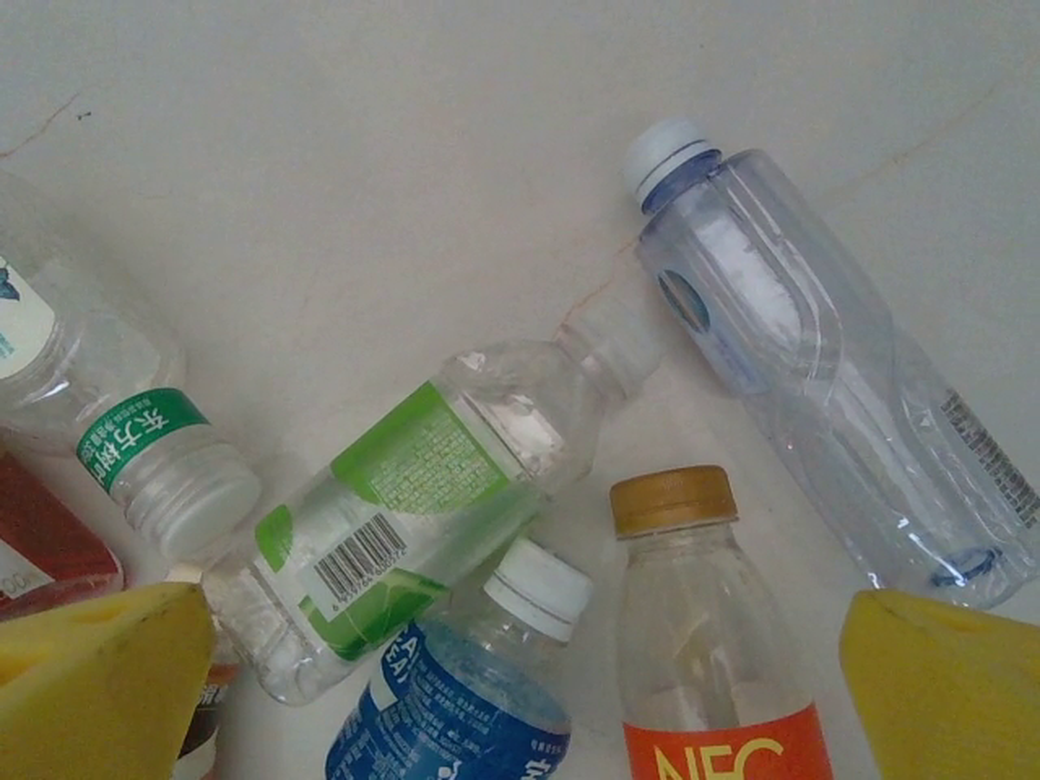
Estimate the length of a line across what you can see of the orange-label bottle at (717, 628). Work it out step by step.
True size: about 5.2 cm
Edges: (618, 643), (785, 619)
Apparent size = sqrt((785 - 618)^2 + (643 - 619)^2) = 169 px
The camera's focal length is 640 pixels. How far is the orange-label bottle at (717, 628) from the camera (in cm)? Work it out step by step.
Distance from the camera = focal length * true size / apparent size = 640 * 5.2 / 169 = 19.7 cm
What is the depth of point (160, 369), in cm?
23.2
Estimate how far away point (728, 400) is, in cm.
24.3
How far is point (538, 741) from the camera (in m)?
0.176
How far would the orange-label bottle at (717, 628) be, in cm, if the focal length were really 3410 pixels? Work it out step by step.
Distance from the camera = focal length * true size / apparent size = 3410 * 5.2 / 169 = 104.9 cm
